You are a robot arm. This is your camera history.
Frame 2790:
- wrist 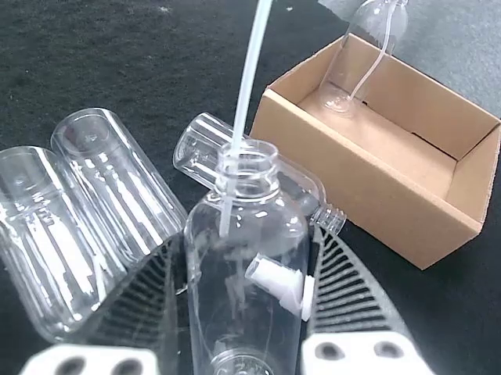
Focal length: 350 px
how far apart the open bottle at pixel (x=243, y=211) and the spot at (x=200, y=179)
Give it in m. Going straight from the open bottle at pixel (x=243, y=211) to the spot at (x=200, y=179) covers 0.116 metres.
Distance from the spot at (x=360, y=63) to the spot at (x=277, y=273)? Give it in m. Straight-line distance, the spot at (x=277, y=273) to the spot at (x=360, y=63): 0.266 metres.
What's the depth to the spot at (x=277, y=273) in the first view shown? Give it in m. The spot at (x=277, y=273) in the first view shown lies at roughly 0.119 metres from the camera.
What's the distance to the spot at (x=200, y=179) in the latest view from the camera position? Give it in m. From where the picture was taken, the spot at (x=200, y=179) in the latest view is about 0.231 metres away.
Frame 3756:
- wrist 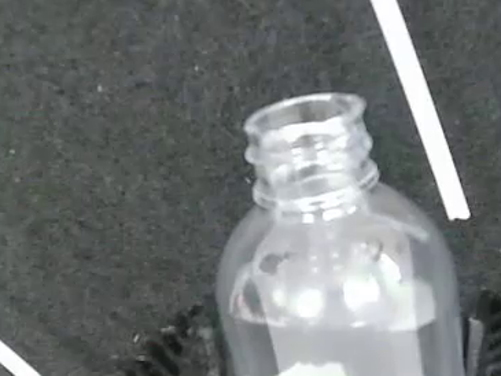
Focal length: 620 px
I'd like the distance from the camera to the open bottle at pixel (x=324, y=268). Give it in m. The open bottle at pixel (x=324, y=268) appears at a camera distance of 0.105 metres.
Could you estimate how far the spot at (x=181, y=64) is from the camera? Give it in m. The distance from the camera to the spot at (x=181, y=64) comes out to 0.117 metres.
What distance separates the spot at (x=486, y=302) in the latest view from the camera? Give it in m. The distance between the lens and the spot at (x=486, y=302) in the latest view is 0.113 metres.
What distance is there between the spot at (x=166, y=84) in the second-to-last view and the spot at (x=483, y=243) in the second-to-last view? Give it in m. The real-world distance between the spot at (x=166, y=84) in the second-to-last view and the spot at (x=483, y=243) in the second-to-last view is approximately 0.273 metres.
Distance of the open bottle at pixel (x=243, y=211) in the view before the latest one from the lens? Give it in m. The open bottle at pixel (x=243, y=211) in the view before the latest one is at a depth of 0.120 metres.
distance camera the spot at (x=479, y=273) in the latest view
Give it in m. The spot at (x=479, y=273) in the latest view appears at a camera distance of 0.129 metres.
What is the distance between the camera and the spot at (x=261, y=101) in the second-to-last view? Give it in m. The z-distance from the camera to the spot at (x=261, y=101) in the second-to-last view is 0.238 metres.
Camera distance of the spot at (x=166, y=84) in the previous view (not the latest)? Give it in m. The estimated depth of the spot at (x=166, y=84) in the previous view (not the latest) from the camera is 0.281 metres.
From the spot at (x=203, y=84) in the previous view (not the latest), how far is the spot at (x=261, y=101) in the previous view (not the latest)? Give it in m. Going straight from the spot at (x=203, y=84) in the previous view (not the latest) to the spot at (x=261, y=101) in the previous view (not the latest) covers 0.076 metres.
